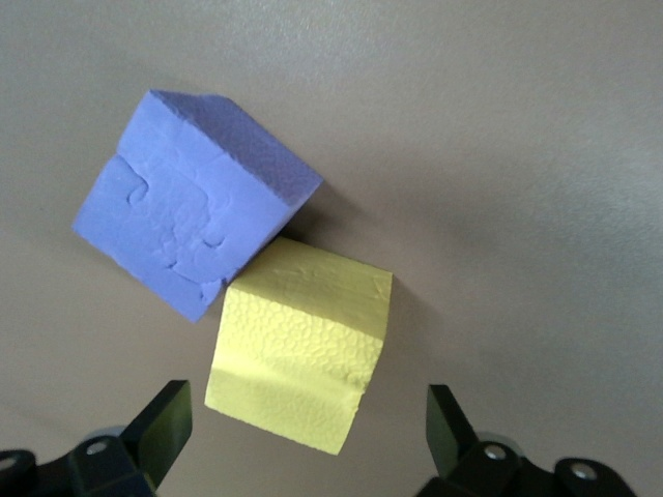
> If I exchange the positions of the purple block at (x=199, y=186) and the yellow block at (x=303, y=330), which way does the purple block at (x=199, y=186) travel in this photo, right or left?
Right
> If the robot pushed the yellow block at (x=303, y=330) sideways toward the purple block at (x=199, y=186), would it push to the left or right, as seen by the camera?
Left
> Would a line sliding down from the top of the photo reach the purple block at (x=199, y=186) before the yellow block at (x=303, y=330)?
Yes
